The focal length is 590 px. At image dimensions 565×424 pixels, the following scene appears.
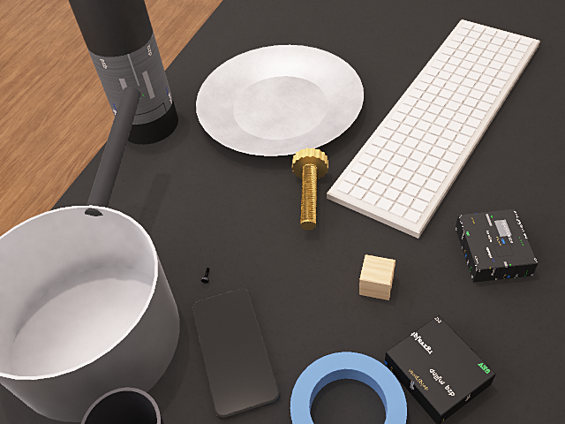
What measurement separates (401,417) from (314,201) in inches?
11.00

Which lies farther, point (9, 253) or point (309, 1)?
point (309, 1)

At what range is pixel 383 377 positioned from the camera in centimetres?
59.4

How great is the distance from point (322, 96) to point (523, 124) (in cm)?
29.1

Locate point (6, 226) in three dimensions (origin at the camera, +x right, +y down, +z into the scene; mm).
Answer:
(-753, 40, 1620)

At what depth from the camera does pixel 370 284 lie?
66.0 centimetres

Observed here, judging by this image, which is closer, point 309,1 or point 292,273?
point 292,273

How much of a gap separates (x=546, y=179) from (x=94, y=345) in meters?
0.594

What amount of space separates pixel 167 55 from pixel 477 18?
1300 millimetres

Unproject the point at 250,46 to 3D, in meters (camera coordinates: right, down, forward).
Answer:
(-0.054, -0.280, 1.002)

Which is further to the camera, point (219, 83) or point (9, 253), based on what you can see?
point (219, 83)

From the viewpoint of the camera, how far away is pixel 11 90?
2001 millimetres

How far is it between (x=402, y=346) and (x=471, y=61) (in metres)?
0.499

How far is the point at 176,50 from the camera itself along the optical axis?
2.066m

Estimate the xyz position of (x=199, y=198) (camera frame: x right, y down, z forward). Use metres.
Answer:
(-0.112, -0.018, 0.797)

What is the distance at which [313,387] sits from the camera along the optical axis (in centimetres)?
59.4

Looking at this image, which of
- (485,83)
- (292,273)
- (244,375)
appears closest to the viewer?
(244,375)

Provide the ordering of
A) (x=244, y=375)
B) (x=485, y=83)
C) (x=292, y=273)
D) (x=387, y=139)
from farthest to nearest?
(x=485, y=83) → (x=387, y=139) → (x=292, y=273) → (x=244, y=375)

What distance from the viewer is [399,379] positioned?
2.012 ft

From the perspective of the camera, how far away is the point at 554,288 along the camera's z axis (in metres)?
0.668

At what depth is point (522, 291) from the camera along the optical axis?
66.9 cm

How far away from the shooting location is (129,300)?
0.699 meters

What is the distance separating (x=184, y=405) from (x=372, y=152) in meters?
0.404
